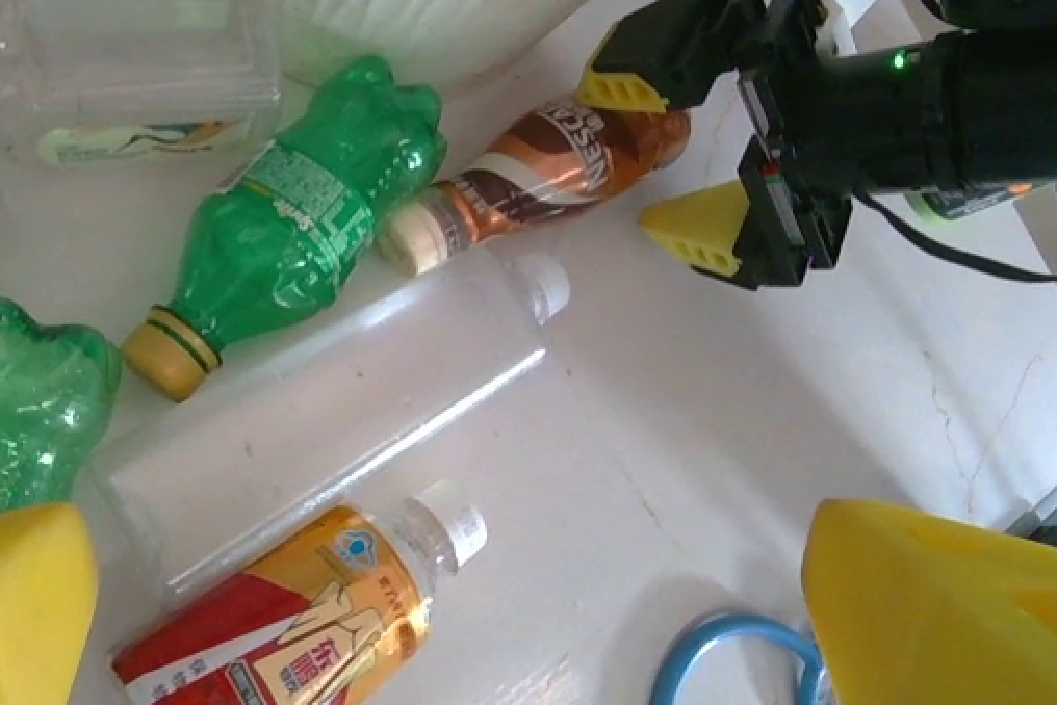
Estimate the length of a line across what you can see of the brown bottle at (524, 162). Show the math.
Actual span ≈ 4.8 cm
Edges: (509, 127), (551, 222)
Span in pixels = √((551 − 509)² + (222 − 127)²) = 104 px
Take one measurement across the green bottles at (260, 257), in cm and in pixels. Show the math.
Actual span ≈ 15.9 cm
Edges: (143, 375), (429, 90)
Span in pixels = √((429 − 143)² + (375 − 90)²) = 404 px
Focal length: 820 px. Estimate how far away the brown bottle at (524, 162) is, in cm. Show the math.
Distance = focal length × actual span / span in pixels = 820 × 4.8 / 104 = 37.8 cm
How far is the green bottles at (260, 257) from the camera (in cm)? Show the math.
Distance = focal length × actual span / span in pixels = 820 × 15.9 / 404 = 32.3 cm
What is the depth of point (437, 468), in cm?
34.9
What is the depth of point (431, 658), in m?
0.322
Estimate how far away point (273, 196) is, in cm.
29.7
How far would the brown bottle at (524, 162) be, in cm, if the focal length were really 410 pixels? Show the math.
Distance = focal length × actual span / span in pixels = 410 × 4.8 / 104 = 18.9 cm
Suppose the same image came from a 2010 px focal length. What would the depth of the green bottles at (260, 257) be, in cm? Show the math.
Distance = focal length × actual span / span in pixels = 2010 × 15.9 / 404 = 79.1 cm
